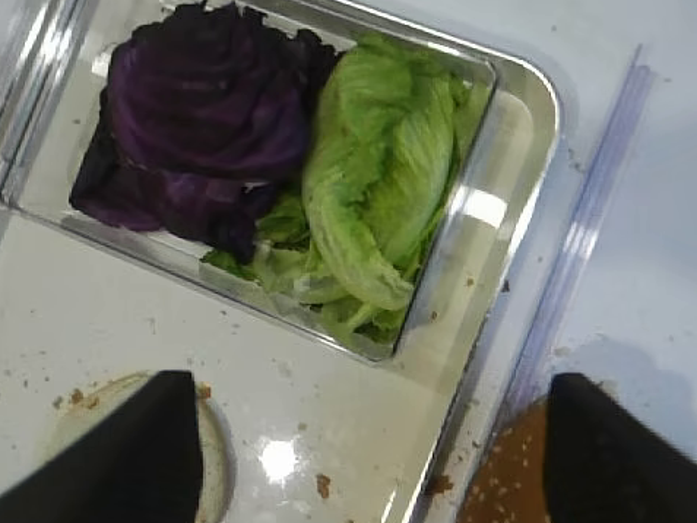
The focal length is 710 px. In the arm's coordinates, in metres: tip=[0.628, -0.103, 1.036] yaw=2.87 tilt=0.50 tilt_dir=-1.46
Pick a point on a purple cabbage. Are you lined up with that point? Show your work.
Purple cabbage: pixel (209, 100)
Where the gripper would land: (460, 338)
Gap right in the picture ~ -0.101 m
Gap up in the picture ~ 0.103 m
Picture right, in the arm's axes = (cos(yaw), sin(yaw)) = (cos(2.87), sin(2.87)) = (-0.963, 0.268)
Picture up, in the arm's axes = (-sin(yaw), cos(yaw)) = (-0.268, -0.963)
Move = gap right * picture right + gap up * picture up = -0.101 * (-0.963, 0.268) + 0.103 * (-0.268, -0.963) = (0.070, -0.126) m
Goal = tip + move = (0.628, -0.103) + (0.070, -0.126) = (0.698, -0.229) m
Length of the move = sqrt(0.070**2 + (-0.126)**2) = 0.144 m
Lined up (within 0.02 m)? 0.144 >= 0.02, so no
